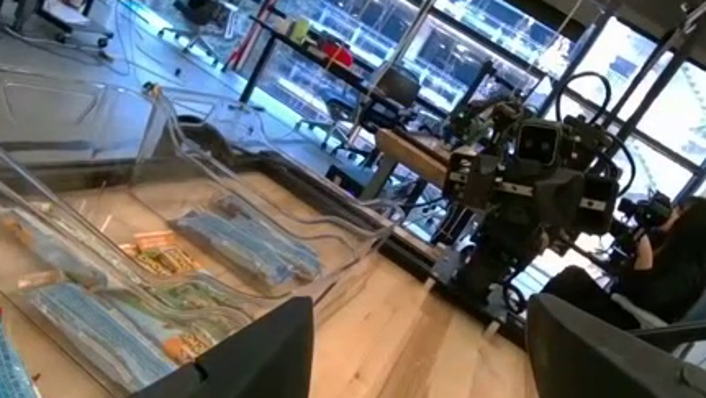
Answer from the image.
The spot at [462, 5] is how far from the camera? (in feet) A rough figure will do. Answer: 14 feet
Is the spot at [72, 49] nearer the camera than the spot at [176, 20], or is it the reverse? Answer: The spot at [72, 49]
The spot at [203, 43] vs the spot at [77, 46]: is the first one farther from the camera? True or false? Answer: True
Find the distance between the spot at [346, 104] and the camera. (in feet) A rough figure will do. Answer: 14 feet
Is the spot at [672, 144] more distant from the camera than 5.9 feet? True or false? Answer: True
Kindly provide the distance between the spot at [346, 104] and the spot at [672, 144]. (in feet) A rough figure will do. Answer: 9 feet
